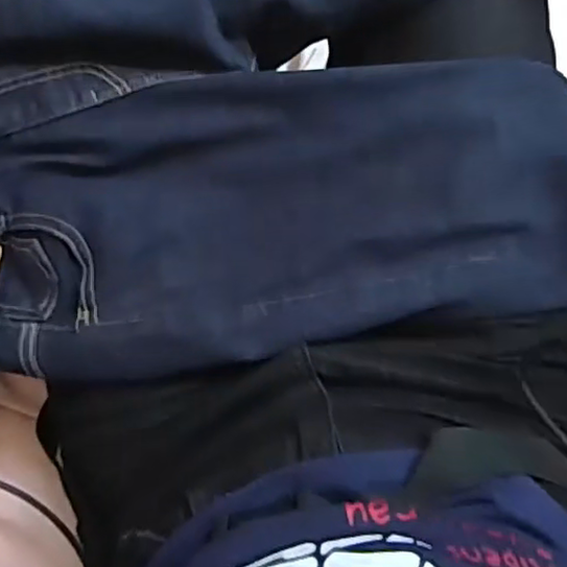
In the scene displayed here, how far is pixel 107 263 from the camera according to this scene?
17.14 inches

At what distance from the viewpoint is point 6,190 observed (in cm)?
42.7

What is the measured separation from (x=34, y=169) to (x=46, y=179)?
1.0 centimetres

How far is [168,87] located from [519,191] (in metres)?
0.24

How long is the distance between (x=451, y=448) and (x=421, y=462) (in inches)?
0.78

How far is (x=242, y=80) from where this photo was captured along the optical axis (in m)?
0.44

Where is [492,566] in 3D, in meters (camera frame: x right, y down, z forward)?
(0.086, 0.116, 0.316)

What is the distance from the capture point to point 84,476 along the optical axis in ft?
1.64

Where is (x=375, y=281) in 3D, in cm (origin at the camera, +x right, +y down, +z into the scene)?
(5.8, -0.4, 44.8)

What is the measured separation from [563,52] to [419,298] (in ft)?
2.65

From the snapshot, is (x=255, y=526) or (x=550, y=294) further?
(x=550, y=294)

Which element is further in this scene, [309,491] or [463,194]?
[463,194]

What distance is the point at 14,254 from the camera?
0.45 meters

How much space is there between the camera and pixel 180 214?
442mm

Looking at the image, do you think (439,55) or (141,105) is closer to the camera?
(141,105)

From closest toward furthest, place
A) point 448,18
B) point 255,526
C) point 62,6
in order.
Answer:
point 255,526
point 62,6
point 448,18

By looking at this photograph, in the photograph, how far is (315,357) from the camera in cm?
43.8

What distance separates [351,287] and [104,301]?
0.534 feet

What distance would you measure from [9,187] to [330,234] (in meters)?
0.22

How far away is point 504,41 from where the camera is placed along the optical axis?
1.612 feet

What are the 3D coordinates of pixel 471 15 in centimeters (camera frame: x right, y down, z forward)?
(14.0, -20.2, 49.1)

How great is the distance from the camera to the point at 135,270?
432 millimetres

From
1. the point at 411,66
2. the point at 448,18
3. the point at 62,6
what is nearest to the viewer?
the point at 62,6
